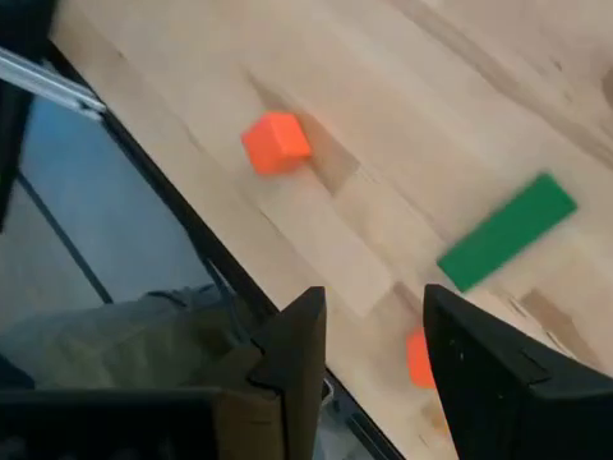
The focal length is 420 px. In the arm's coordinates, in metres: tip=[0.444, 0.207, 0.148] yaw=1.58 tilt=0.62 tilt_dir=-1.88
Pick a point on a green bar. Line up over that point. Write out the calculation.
Green bar: pixel (507, 230)
Going straight down, the gripper lands at: (505, 227)
Error right in the picture ≈ 0.001 m
Error up in the picture ≈ -0.002 m
Picture right, in the arm's axes = (cos(yaw), sin(yaw)) = (cos(1.58), sin(1.58)) = (-0.009, 1.000)
Picture up, in the arm's axes = (-sin(yaw), cos(yaw)) = (-1.000, -0.009)
Move = error right * picture right + error up * picture up = 0.001 * (-0.009, 1.000) + (-0.002) * (-1.000, -0.009) = (0.002, 0.001) m
New position = tip + move = (0.444, 0.207) + (0.002, 0.001) = (0.446, 0.208) m
Distance to move = sqrt(0.002^2 + 0.001^2) = 0.002 m
Lined up before moving (within 0.02 m)? 0.002 < 0.02, so yes
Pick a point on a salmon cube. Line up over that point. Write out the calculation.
Salmon cube: pixel (275, 141)
Going straight down, the gripper lands at: (505, 227)
Error right in the picture ≈ -0.138 m
Error up in the picture ≈ 0.048 m
Picture right, in the arm's axes = (cos(yaw), sin(yaw)) = (cos(1.58), sin(1.58)) = (-0.009, 1.000)
Picture up, in the arm's axes = (-sin(yaw), cos(yaw)) = (-1.000, -0.009)
Move = error right * picture right + error up * picture up = -0.138 * (-0.009, 1.000) + 0.048 * (-1.000, -0.009) = (-0.047, -0.138) m
New position = tip + move = (0.444, 0.207) + (-0.047, -0.138) = (0.397, 0.069) m
Distance to move = sqrt((-0.047)^2 + (-0.138)^2) = 0.146 m
Lined up before moving (within 0.02 m)? 0.146 >= 0.02, so no
